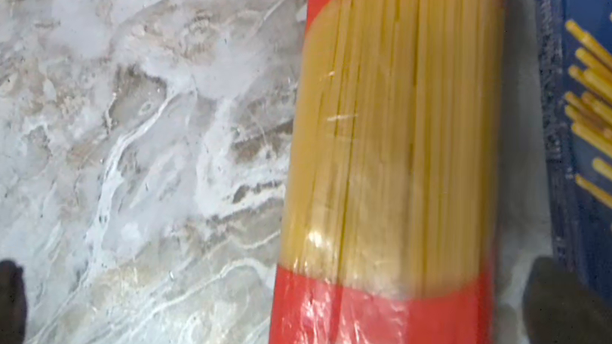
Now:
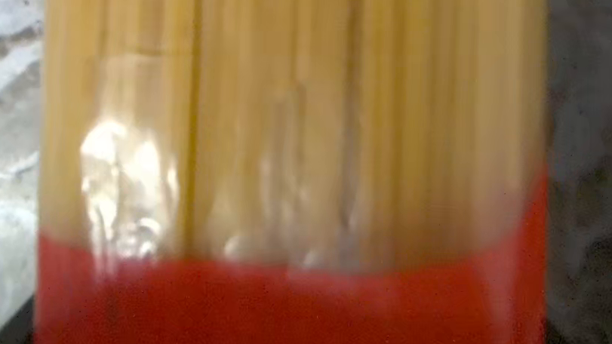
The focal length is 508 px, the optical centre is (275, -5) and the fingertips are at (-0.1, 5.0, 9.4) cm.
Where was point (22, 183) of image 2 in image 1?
[259, 251]
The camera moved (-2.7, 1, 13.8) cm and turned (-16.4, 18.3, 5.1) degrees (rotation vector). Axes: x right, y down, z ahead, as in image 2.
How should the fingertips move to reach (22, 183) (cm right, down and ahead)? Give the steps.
Match in image 1: (259, 251)
Lens distortion: small, but non-square pixels can throw off triangulation
Depth ≈ 9.8 cm
Right of the camera ≈ -4.9 cm
Down from the camera ≈ 3.4 cm
Offset = (right, down, depth) - fingertips = (-4.9, 3.4, 9.8) - (-0.1, 5.0, 9.4) = (-4.8, -1.6, 0.4) cm
If I closed now, would that point be between the fingertips? maybe
